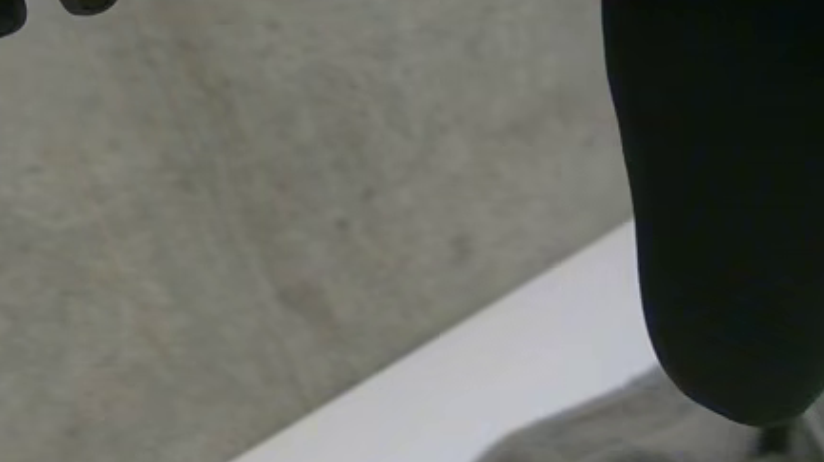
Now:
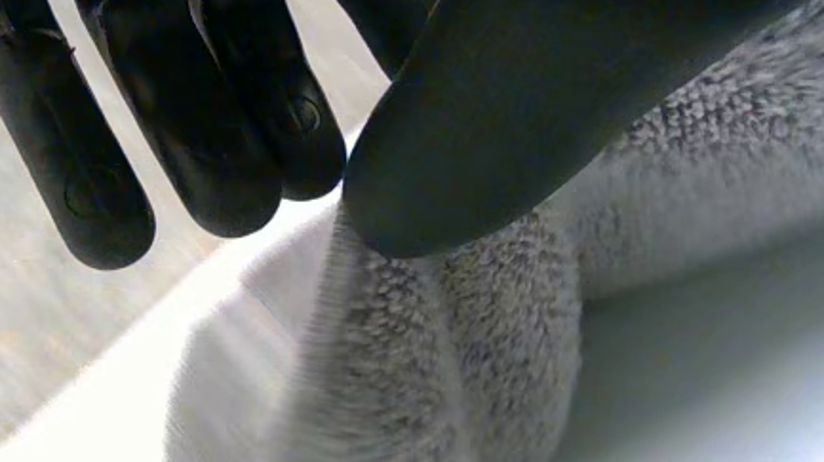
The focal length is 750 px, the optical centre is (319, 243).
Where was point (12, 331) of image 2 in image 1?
out of view
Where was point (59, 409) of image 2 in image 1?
out of view
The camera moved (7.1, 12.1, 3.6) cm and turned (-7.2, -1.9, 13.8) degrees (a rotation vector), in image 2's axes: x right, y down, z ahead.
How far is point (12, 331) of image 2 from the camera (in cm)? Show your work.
Same point in image 1: out of view, so can't triangulate
Depth by eye ~ 63.4 cm
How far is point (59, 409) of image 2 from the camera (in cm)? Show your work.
Same point in image 1: out of view, so can't triangulate
Depth by eye ~ 61.5 cm
